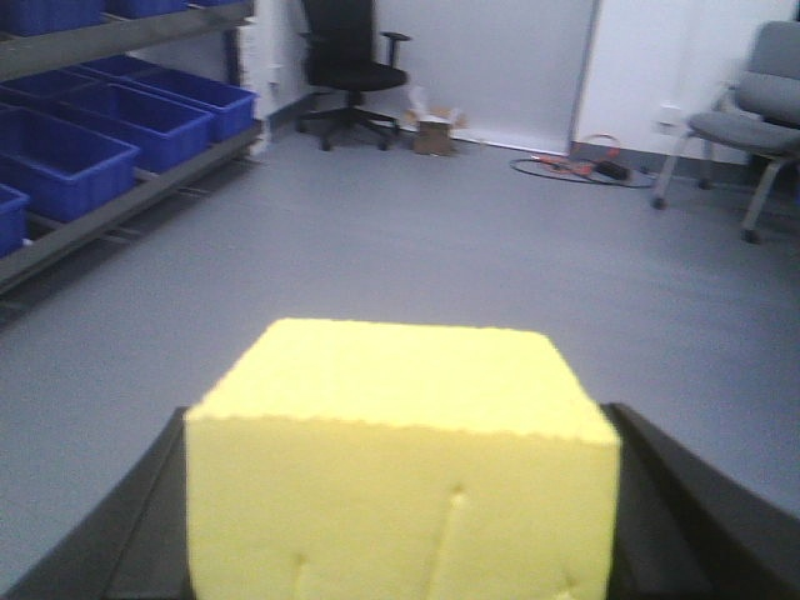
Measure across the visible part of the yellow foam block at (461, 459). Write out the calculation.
Physical span: about 5.5 cm
Edges: (186, 459), (619, 459)
Span in the image = 619 - 186 = 433 px
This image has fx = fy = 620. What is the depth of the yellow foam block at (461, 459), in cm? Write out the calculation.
Distance from the camera = focal length * physical span / span in the image = 620 * 5.5 / 433 = 7.9 cm
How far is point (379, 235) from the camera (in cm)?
256.0
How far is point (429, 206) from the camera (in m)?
2.878
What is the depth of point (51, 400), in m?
1.575
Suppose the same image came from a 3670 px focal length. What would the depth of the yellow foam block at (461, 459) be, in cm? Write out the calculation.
Distance from the camera = focal length * physical span / span in the image = 3670 * 5.5 / 433 = 46.6 cm
